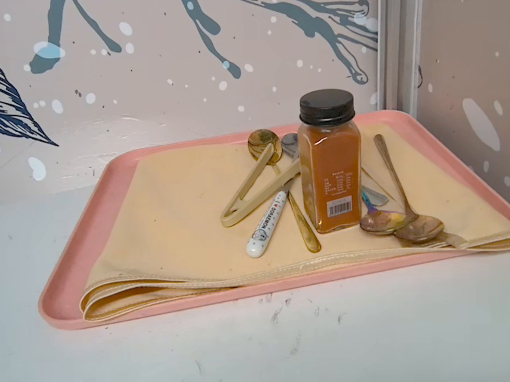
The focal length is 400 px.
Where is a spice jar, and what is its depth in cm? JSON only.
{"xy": [326, 134], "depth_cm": 30.5}
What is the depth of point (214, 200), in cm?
40.6
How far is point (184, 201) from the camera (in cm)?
40.5
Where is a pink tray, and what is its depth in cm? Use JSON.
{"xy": [58, 303], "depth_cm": 30.9}
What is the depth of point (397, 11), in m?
0.488
